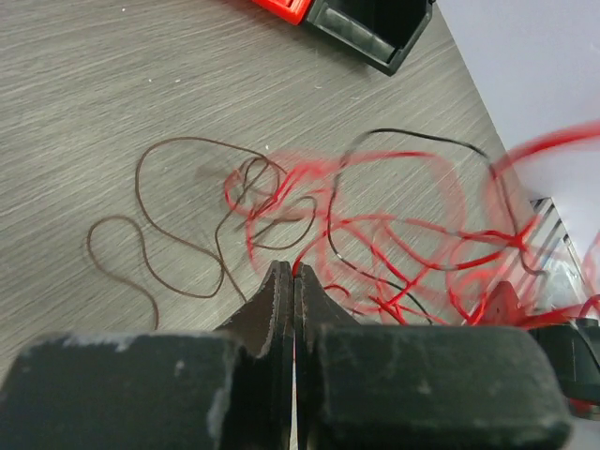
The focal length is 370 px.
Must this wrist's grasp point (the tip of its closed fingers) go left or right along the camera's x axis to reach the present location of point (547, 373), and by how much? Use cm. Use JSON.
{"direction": "right", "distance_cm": 2.5}

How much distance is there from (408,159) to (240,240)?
0.774 feet

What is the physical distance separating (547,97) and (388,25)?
283 mm

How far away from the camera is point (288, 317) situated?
0.090 metres

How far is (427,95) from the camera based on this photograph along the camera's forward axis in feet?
1.548

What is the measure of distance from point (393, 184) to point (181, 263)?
24.8 centimetres

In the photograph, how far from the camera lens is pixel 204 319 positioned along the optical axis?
27.9 centimetres

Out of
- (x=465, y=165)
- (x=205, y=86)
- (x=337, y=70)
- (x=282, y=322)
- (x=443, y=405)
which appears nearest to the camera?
(x=443, y=405)

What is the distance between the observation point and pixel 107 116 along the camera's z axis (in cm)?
26.4

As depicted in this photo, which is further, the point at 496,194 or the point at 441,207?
the point at 496,194

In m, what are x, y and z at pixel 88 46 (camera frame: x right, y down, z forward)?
(-0.155, -0.131, 0.265)

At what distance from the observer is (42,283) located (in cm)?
22.9

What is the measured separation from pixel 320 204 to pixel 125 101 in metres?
0.185

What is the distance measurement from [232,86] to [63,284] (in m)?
0.205

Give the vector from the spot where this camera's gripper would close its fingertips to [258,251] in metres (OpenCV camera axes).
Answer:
(-0.033, 0.003, 0.162)

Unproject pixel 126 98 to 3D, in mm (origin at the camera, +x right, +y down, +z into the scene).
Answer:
(-131, -96, 273)

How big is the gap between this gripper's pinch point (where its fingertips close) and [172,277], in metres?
0.154

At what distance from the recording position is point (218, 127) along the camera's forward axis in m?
0.310

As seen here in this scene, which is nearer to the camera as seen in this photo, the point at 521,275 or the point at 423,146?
the point at 423,146

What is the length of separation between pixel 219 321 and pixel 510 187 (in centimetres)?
47.9

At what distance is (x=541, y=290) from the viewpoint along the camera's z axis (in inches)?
21.45

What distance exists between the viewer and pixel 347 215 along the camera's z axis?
37.0 centimetres

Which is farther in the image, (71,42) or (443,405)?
(71,42)

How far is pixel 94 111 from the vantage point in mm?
260

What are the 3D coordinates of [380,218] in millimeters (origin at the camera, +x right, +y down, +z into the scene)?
(84, -9, 393)

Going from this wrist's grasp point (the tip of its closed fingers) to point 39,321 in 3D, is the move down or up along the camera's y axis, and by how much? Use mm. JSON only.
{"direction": "down", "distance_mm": 40}

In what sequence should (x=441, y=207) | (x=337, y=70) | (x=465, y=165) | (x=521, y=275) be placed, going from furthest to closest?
(x=521, y=275) → (x=465, y=165) → (x=441, y=207) → (x=337, y=70)
